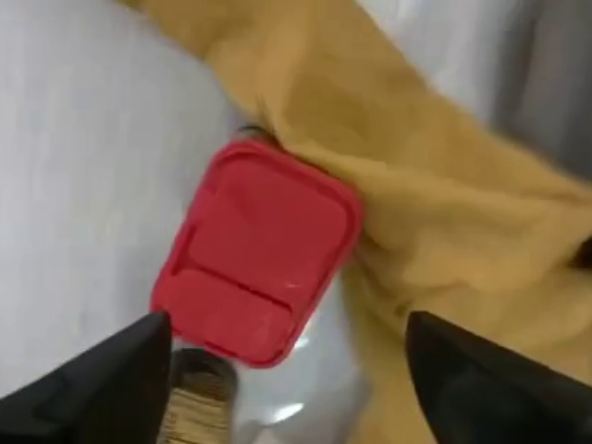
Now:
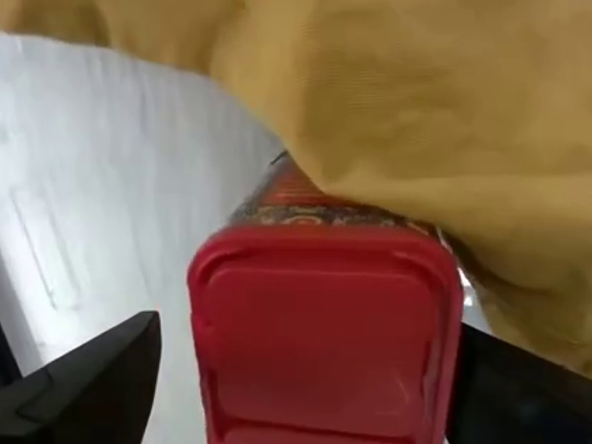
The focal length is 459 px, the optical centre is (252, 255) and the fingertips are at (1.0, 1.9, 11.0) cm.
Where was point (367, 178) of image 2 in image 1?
[316, 147]
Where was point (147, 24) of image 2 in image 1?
[172, 7]
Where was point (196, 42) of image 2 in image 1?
[208, 34]
